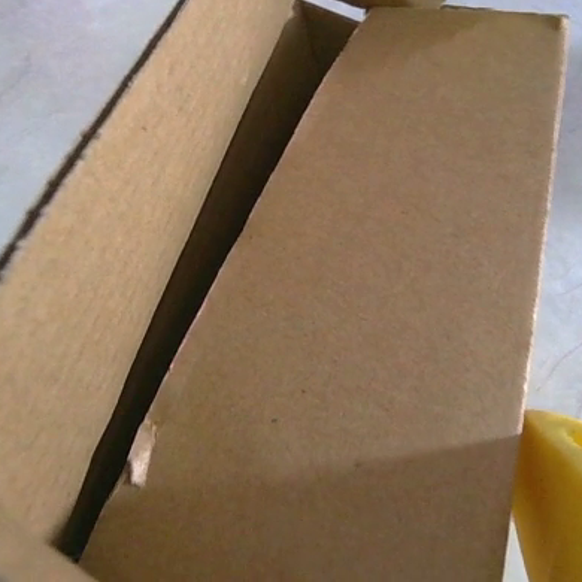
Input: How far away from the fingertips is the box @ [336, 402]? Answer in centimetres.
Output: 1.5
